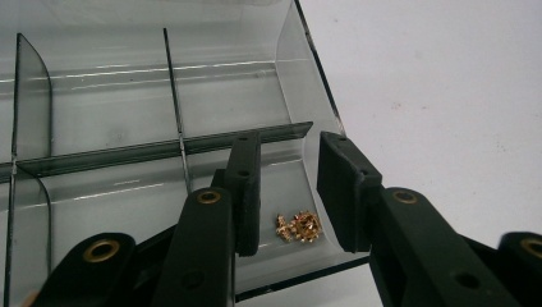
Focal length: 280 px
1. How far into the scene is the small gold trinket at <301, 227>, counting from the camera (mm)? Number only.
134
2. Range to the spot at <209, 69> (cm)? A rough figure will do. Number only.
15
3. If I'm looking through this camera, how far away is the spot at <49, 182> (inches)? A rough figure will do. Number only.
5
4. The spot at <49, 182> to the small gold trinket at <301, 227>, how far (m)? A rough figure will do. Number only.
0.11
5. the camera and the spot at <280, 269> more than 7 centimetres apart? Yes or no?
Yes
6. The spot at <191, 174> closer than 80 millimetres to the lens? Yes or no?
No
